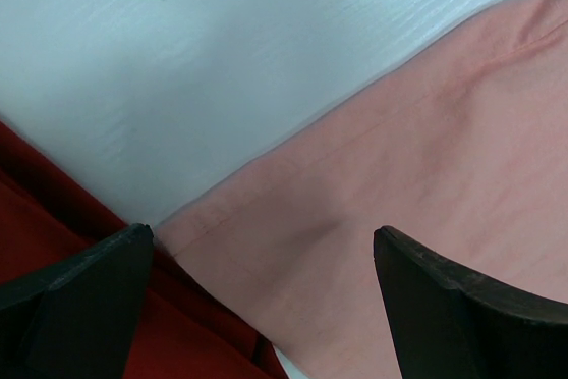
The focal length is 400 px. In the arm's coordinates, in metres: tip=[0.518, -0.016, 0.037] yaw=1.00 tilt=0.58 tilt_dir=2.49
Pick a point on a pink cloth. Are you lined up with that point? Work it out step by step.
Pink cloth: at (469, 150)
Where the gripper would land: (262, 213)
Error right in the picture ≈ 0.086 m
Error up in the picture ≈ 0.024 m
Picture right, in the arm's axes = (cos(yaw), sin(yaw)) = (cos(1.00), sin(1.00)) = (0.540, 0.841)
Picture up, in the arm's axes = (-sin(yaw), cos(yaw)) = (-0.841, 0.540)
Move = error right * picture right + error up * picture up = 0.086 * (0.540, 0.841) + 0.024 * (-0.841, 0.540) = (0.026, 0.085) m
New position = tip + move = (0.518, -0.016) + (0.026, 0.085) = (0.544, 0.069) m
Length of the move = sqrt(0.026^2 + 0.085^2) = 0.089 m
Lined up (within 0.02 m)? 0.089 >= 0.02, so no
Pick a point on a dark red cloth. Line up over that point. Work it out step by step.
Dark red cloth: at (200, 368)
Where the gripper would land: (262, 213)
Error right in the picture ≈ -0.027 m
Error up in the picture ≈ -0.059 m
Picture right, in the arm's axes = (cos(yaw), sin(yaw)) = (cos(1.00), sin(1.00)) = (0.540, 0.841)
Picture up, in the arm's axes = (-sin(yaw), cos(yaw)) = (-0.841, 0.540)
Move = error right * picture right + error up * picture up = -0.027 * (0.540, 0.841) + (-0.059) * (-0.841, 0.540) = (0.035, -0.055) m
New position = tip + move = (0.518, -0.016) + (0.035, -0.055) = (0.553, -0.071) m
Length of the move = sqrt(0.035^2 + (-0.055)^2) = 0.065 m
Lined up before moving (within 0.02 m)? 0.065 >= 0.02, so no
